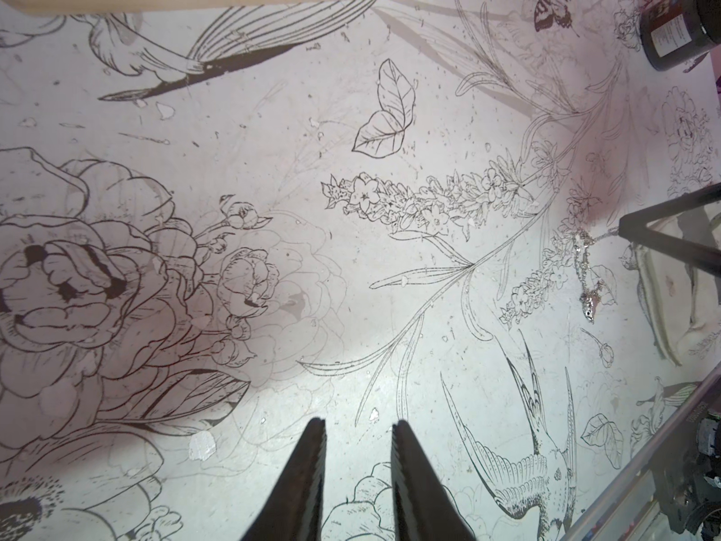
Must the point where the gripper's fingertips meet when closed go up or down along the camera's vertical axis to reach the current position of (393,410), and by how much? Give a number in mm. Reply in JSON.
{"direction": "down", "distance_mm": 29}

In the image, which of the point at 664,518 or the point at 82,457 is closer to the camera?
the point at 82,457

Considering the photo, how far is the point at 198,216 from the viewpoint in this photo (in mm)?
143

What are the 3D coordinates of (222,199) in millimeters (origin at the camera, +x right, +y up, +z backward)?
(-67, 33, -148)

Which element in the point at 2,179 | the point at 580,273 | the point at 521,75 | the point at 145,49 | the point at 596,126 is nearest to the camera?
the point at 2,179

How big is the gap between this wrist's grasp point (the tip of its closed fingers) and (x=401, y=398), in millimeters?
95

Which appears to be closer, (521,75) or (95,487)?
(95,487)

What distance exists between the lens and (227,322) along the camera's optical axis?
0.146m

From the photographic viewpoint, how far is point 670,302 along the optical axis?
321 millimetres

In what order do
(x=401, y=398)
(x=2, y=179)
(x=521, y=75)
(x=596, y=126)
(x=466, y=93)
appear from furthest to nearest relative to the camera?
(x=596, y=126), (x=521, y=75), (x=466, y=93), (x=401, y=398), (x=2, y=179)

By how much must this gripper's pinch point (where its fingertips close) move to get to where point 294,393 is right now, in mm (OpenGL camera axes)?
(-35, -10, -62)

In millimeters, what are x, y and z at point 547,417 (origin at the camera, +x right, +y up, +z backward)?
(147, -108, -240)

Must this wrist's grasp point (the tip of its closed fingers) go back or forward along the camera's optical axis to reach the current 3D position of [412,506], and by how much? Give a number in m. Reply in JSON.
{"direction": "back", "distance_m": 0.032}

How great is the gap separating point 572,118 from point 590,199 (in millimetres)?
71

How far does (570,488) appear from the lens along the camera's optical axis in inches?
9.72

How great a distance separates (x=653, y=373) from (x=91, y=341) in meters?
0.458

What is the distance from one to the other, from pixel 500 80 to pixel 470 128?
5.6 centimetres

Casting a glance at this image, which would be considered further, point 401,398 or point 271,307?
point 401,398

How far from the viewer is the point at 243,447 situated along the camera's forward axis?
0.147 metres

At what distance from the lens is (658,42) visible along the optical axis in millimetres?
331

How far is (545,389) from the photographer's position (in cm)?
24.0

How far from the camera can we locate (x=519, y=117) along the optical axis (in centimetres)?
24.4

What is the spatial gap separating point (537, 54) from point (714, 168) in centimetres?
36.3

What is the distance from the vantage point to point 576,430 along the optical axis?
25.4 centimetres

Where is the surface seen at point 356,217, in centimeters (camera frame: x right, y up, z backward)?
(-0.3, 3.0, -17.8)

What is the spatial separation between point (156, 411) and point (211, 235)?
7.6 cm

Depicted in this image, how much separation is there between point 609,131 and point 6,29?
1.419ft
